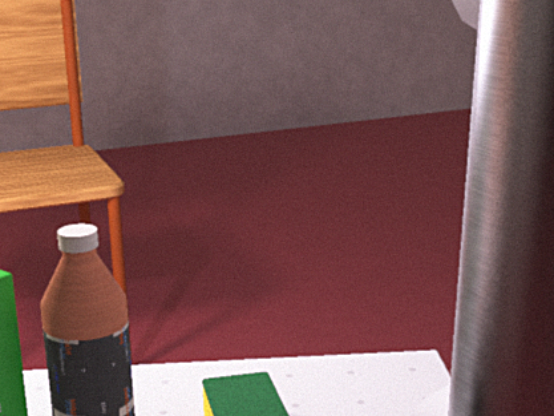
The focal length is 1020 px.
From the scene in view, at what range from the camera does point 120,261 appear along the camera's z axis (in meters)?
2.267

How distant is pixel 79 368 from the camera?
77.8 centimetres

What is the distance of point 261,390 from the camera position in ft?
2.803

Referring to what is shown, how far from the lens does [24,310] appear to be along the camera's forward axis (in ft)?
8.955

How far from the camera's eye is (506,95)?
461 mm

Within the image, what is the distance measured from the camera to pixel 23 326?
2.629 meters

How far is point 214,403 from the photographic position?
0.833m

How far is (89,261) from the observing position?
776mm

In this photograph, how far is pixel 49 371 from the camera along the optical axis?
2.607 feet
